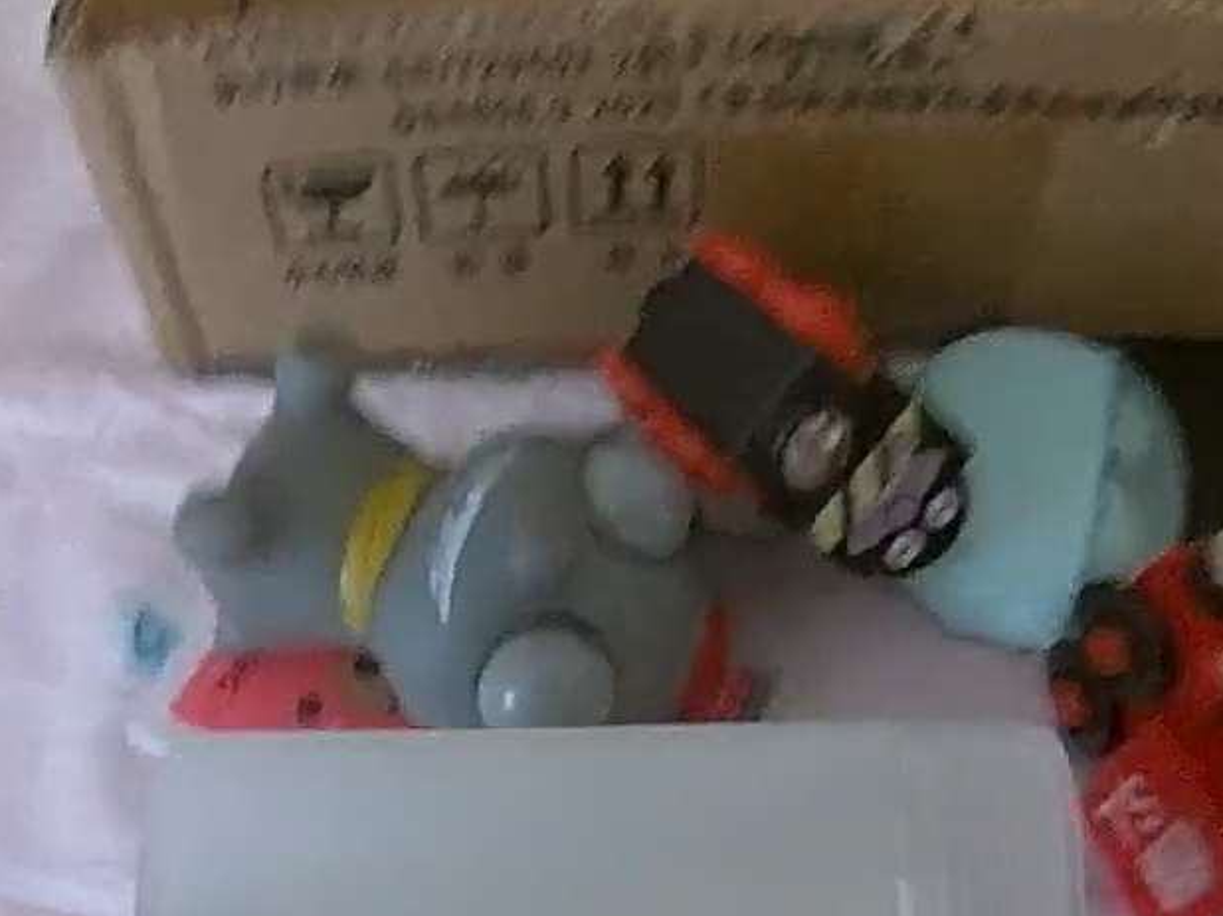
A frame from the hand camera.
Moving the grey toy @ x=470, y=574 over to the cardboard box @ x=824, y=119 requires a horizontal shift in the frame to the right.
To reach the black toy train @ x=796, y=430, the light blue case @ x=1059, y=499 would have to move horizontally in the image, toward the left.
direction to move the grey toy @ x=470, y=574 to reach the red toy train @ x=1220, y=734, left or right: right
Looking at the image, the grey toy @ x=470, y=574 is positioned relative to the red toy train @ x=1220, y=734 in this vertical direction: up.
